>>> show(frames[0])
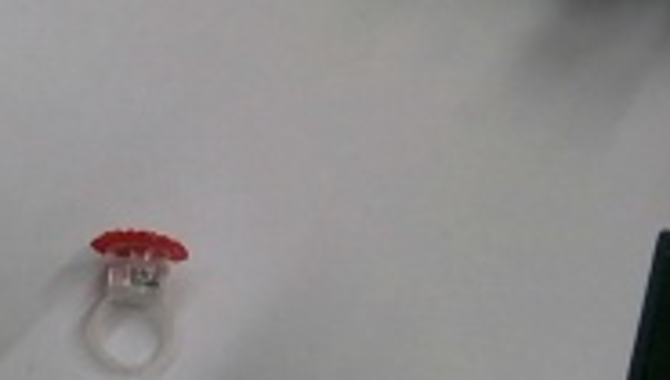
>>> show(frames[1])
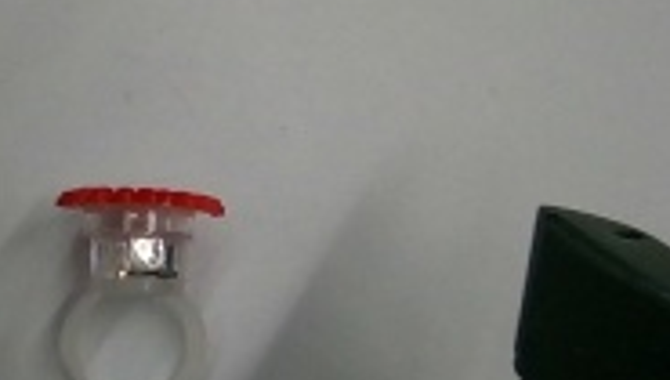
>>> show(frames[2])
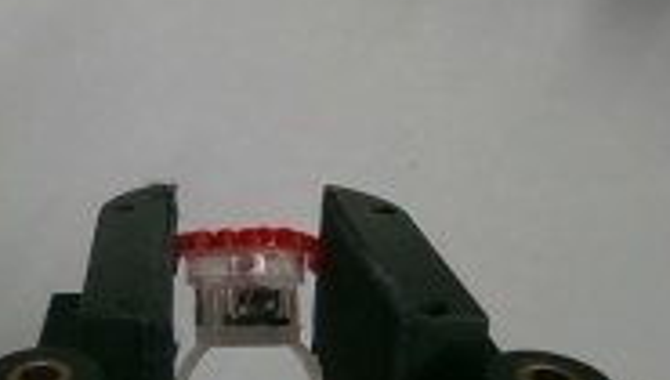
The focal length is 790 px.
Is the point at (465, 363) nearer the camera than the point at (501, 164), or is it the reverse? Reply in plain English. The point at (465, 363) is the nearer one.
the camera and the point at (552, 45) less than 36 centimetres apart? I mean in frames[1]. yes
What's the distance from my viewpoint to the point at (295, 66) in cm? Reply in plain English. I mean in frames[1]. Close to 14.4 centimetres.
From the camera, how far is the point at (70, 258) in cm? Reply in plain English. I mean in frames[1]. Roughly 11.6 centimetres from the viewpoint.
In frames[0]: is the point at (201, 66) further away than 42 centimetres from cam no
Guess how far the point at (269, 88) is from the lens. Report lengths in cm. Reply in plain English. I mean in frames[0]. It's 25.7 centimetres away.
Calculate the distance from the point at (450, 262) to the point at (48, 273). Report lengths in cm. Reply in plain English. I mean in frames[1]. About 6.7 centimetres apart.
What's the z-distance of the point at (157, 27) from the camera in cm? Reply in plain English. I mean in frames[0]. I'd say 25.7 centimetres.
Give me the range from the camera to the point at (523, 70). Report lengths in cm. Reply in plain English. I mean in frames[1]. Approximately 16.2 centimetres.
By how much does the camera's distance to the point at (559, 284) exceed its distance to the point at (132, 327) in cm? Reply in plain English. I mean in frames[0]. My estimate is 5.8 centimetres.
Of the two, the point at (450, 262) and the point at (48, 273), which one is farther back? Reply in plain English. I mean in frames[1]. The point at (450, 262), it's more distant.
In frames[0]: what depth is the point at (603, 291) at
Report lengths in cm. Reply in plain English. 25.1 centimetres or so.
